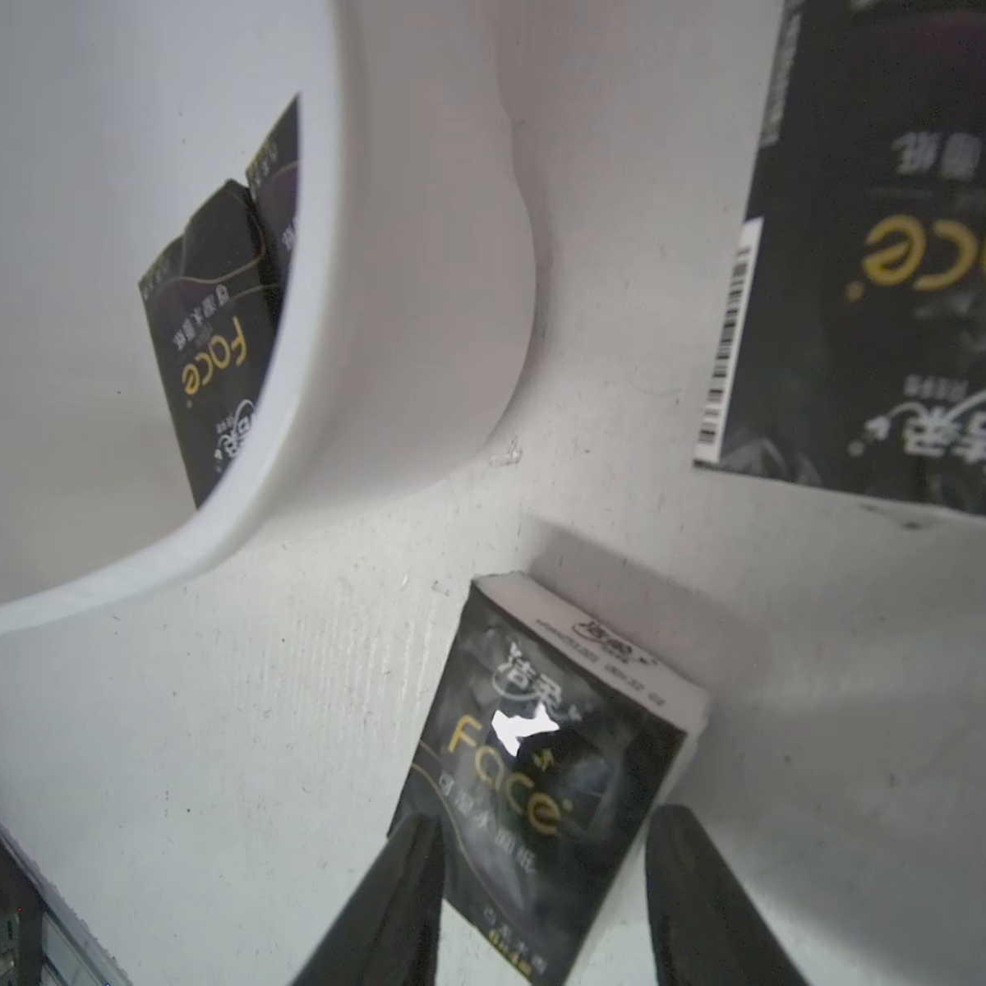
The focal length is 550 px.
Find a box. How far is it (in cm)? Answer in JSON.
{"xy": [564, 727], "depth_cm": 9.2}
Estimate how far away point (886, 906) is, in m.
0.092
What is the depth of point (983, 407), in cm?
6.4
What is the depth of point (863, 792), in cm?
9.2
